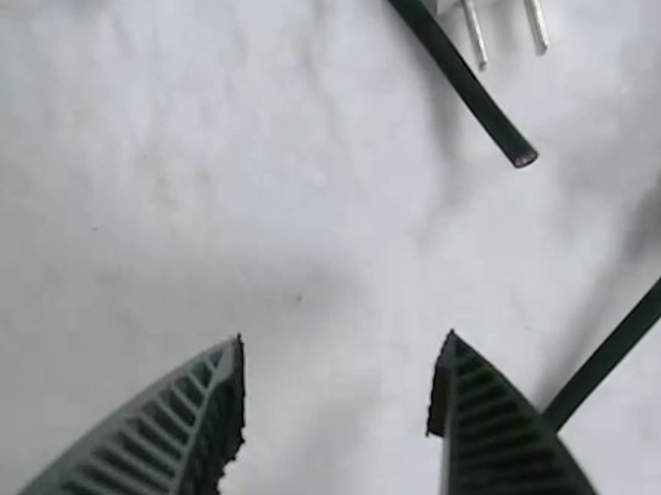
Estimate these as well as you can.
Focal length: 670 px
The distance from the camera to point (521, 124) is 14.5 cm.
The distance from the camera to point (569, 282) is 14.7 cm.
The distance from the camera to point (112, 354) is 15.9 cm.
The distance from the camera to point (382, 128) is 14.8 cm.
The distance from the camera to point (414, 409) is 15.3 cm.
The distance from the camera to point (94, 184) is 15.6 cm.
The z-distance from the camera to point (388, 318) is 15.2 cm.
